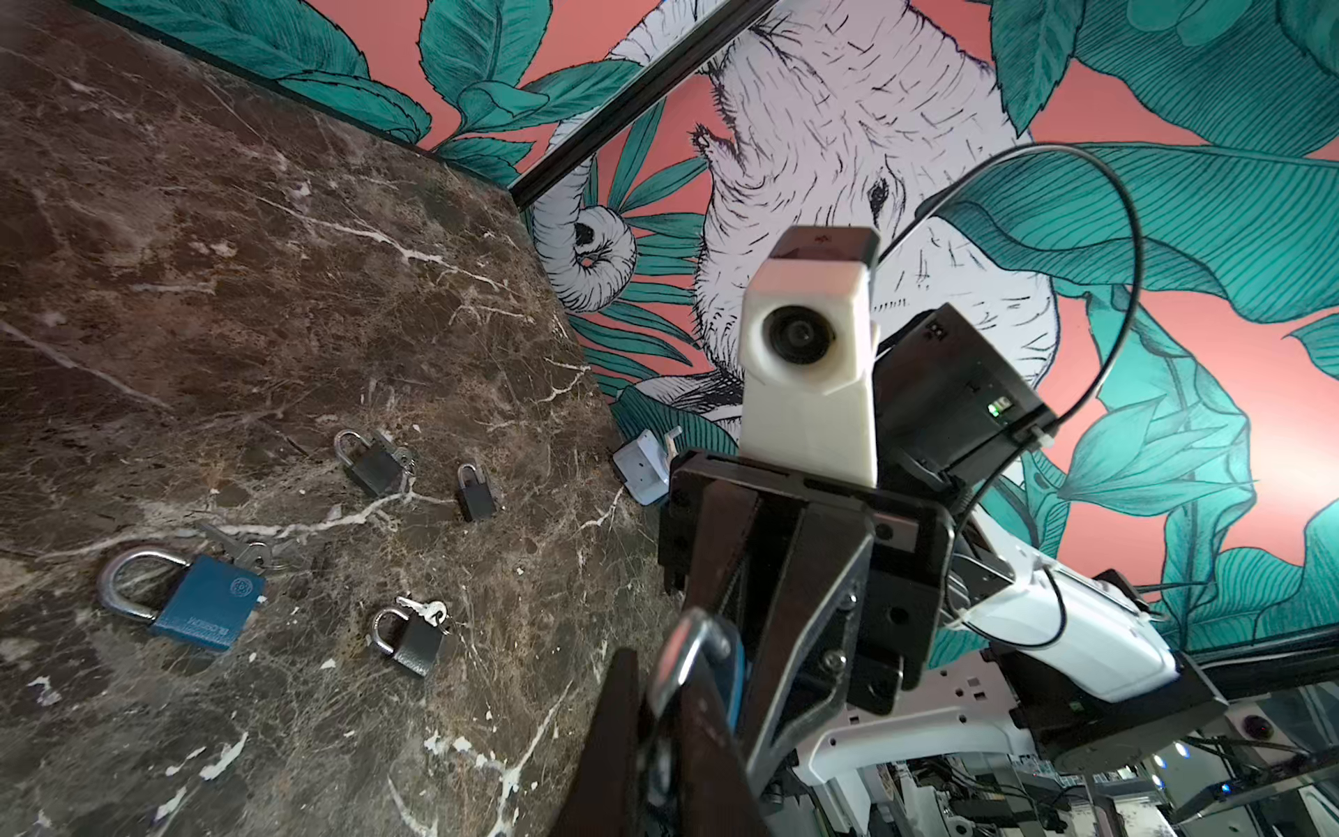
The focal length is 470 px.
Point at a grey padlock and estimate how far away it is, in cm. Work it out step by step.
Pixel: (415, 649)
Edge pixels: (373, 616), (436, 656)
Apparent span = sqrt((436 - 373)^2 + (656 - 616)^2) = 75 px
Physical span: about 5.1 cm
Depth = focal length * physical span / apparent span = 470 * 5.1 / 75 = 32.0 cm
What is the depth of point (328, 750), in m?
0.27
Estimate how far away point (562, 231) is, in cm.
82.6
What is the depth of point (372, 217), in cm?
47.5
